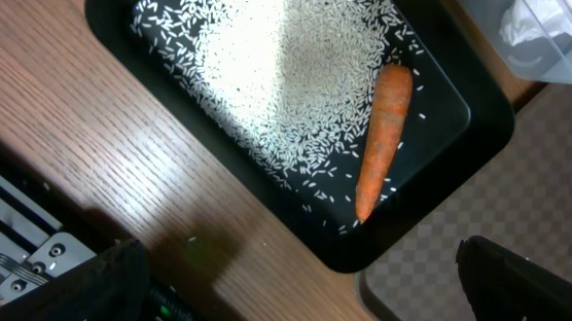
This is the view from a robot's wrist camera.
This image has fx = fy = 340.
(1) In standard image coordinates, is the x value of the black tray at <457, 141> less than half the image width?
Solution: No.
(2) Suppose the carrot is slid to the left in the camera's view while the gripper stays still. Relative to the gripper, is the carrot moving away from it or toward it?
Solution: Toward it.
